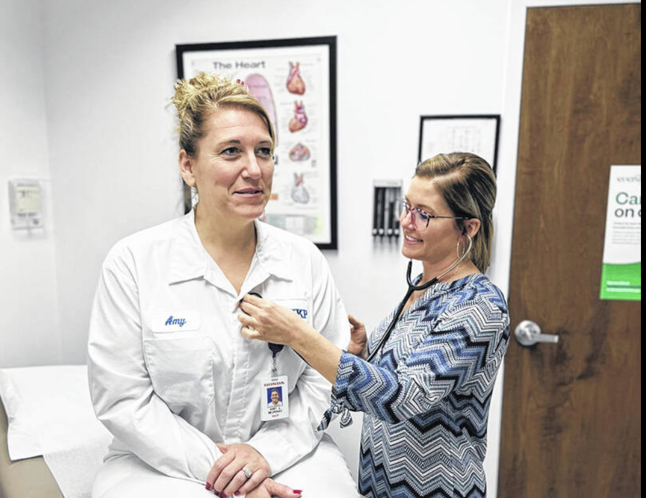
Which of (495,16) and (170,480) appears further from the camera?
(495,16)

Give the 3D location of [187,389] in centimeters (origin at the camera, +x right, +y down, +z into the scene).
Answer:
(-32, 34, 118)

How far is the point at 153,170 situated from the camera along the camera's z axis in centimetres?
205

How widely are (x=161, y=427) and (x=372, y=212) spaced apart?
1105 millimetres

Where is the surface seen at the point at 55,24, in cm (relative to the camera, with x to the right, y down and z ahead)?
(-110, -93, 206)

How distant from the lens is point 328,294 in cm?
139

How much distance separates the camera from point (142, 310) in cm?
119

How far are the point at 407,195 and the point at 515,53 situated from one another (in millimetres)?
896

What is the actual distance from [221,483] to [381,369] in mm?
445

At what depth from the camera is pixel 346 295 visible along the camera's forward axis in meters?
1.98

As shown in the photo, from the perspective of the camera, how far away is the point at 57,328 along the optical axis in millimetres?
2207

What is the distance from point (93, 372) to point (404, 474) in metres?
0.78

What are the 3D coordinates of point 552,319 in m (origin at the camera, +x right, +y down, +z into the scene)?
(0.85, 0.26, 1.84)

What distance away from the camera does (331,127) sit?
1887 mm

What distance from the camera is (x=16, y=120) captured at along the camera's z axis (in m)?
1.97

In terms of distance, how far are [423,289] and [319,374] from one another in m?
0.38

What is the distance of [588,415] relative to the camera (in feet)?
6.10

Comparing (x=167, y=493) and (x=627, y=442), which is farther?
(x=627, y=442)

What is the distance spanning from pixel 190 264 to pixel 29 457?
2.70 ft

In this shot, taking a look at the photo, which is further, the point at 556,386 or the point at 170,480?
the point at 556,386

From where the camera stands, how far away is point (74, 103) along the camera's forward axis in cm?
209
